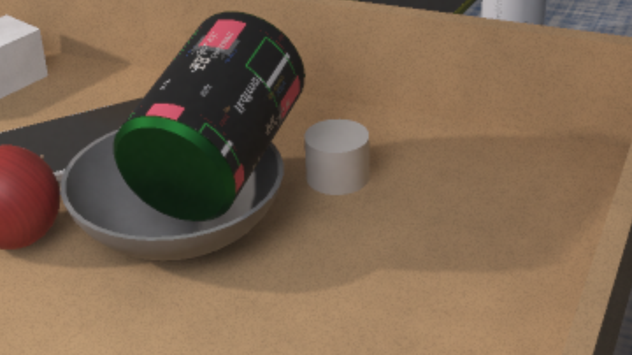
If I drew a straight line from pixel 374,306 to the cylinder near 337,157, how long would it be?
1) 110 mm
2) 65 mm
1
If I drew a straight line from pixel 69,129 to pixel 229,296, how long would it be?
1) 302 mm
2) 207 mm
2
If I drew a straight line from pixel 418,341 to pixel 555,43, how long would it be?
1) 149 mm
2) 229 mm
2
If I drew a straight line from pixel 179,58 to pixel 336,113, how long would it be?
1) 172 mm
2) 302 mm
1
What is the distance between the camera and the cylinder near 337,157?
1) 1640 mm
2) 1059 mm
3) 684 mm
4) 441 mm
3
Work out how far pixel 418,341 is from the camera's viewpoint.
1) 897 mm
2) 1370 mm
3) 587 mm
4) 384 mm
3
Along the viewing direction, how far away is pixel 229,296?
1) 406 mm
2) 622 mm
2
